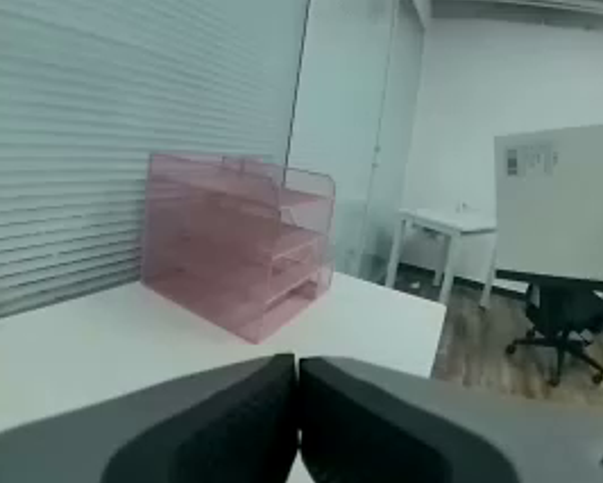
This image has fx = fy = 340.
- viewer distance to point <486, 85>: 294.9cm
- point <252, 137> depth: 98.5cm
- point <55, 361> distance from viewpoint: 42.1cm
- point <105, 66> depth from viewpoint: 52.6cm
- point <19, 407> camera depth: 33.0cm
